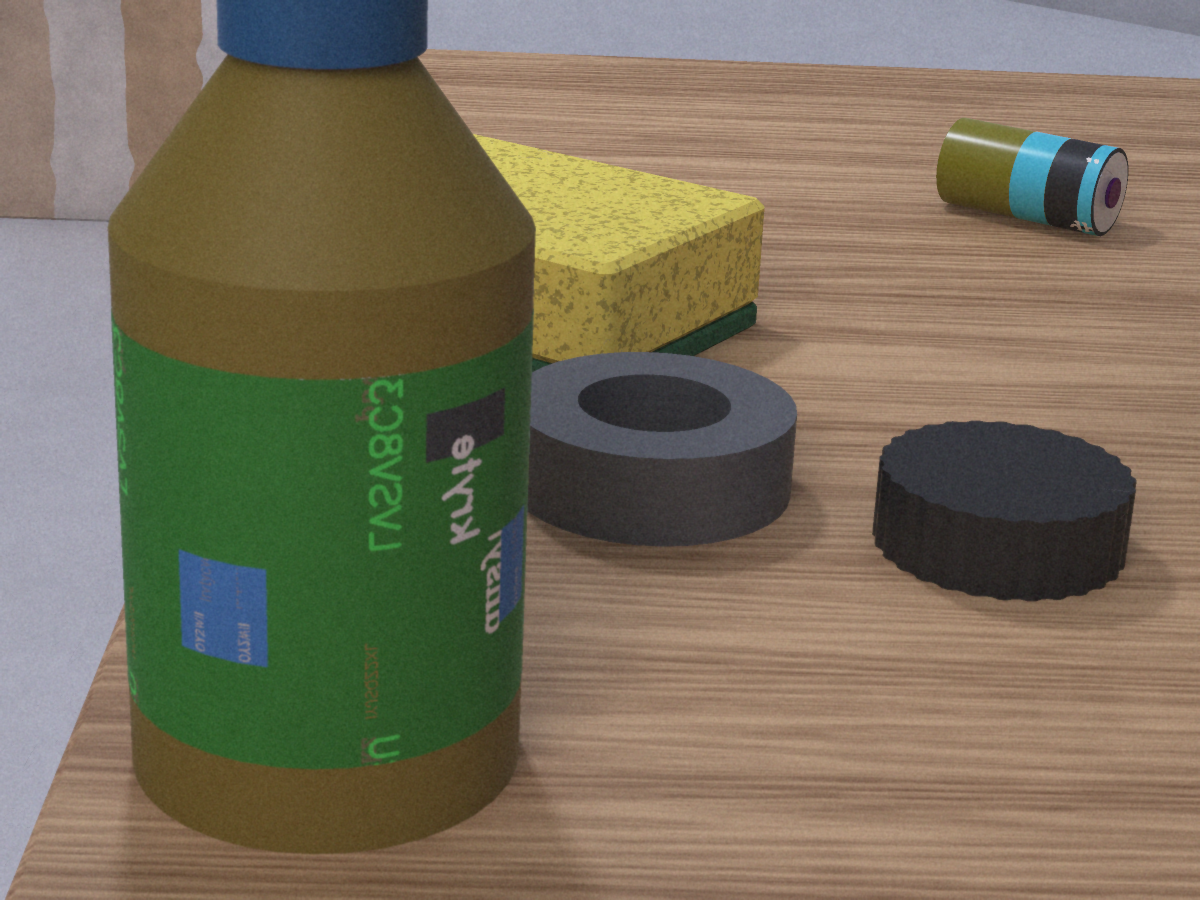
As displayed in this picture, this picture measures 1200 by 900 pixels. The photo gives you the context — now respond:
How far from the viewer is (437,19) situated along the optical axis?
400.9 cm

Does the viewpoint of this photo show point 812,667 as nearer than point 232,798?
No

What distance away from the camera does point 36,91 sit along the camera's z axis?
276.0 centimetres

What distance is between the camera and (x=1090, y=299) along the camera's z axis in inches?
23.44

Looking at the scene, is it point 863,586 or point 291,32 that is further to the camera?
point 863,586

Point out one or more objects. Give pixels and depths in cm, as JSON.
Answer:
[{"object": "cap", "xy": [1003, 510], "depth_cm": 42.5}]

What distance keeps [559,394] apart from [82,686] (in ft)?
4.420

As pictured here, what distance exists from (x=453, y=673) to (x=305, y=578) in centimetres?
3.0

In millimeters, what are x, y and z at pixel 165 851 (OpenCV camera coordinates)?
(-66, 61, 336)

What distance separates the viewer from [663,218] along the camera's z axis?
533 millimetres

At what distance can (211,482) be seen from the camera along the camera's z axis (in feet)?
1.037

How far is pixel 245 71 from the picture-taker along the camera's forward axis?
0.312 metres

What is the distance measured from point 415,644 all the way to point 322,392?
0.043 m

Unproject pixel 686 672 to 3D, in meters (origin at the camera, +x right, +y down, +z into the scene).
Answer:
(0.015, 0.040, 0.395)

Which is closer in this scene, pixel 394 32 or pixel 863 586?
pixel 394 32

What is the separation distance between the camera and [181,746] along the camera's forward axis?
0.337 metres

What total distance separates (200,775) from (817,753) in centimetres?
10.3

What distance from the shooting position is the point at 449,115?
1.056 ft
